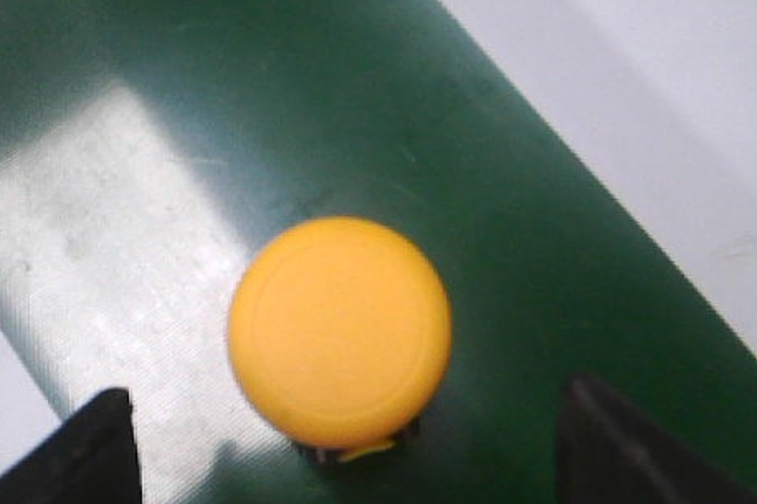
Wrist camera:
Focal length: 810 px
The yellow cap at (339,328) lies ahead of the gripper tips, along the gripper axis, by 2.9 cm.
